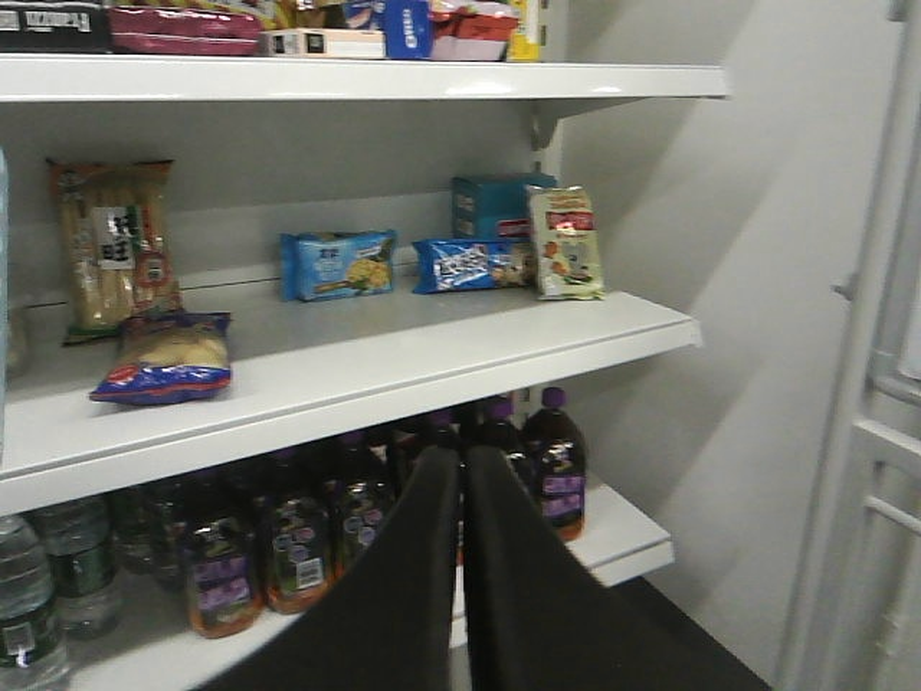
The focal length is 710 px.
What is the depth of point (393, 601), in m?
0.073
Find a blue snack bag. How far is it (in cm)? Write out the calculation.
Location: (452, 265)
Edge pixels: (473, 240), (474, 289)
Size in pixels = √((474 - 473)² + (289 - 240)²) = 49 px
Physical size ≈ 7.0 cm
Depth = focal length · physical size / size in pixels = 710 · 7.0 / 49 = 101.4 cm
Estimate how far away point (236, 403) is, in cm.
66.8
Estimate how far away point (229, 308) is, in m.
0.935
